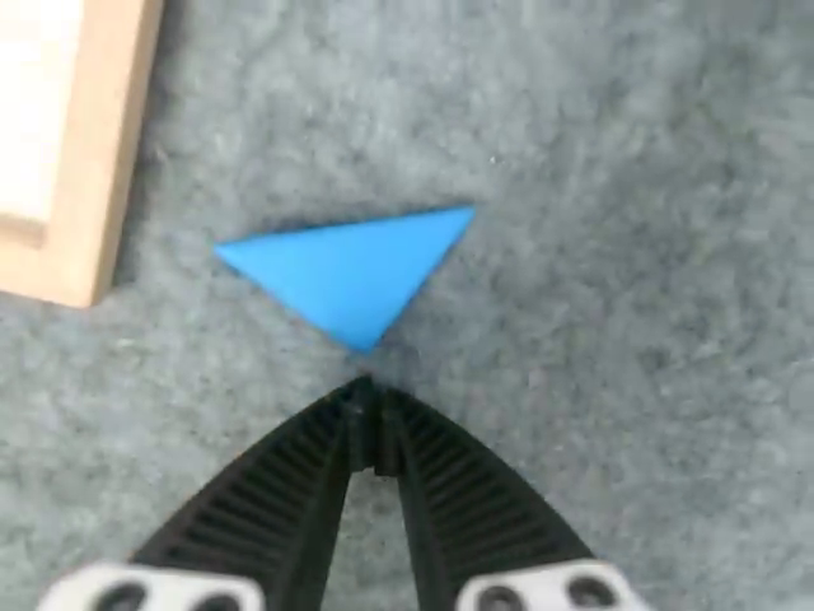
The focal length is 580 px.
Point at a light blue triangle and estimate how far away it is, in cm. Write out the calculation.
Location: (350, 267)
Opposite edges: (343, 225), (360, 350)
Span in pixels = sqrt((360 - 343)^2 + (350 - 225)^2) = 126 px
Real span ≈ 2.4 cm
Distance = focal length * real span / span in pixels = 580 * 2.4 / 126 = 11.0 cm
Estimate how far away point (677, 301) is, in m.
0.121
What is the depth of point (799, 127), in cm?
11.6
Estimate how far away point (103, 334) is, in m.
0.112
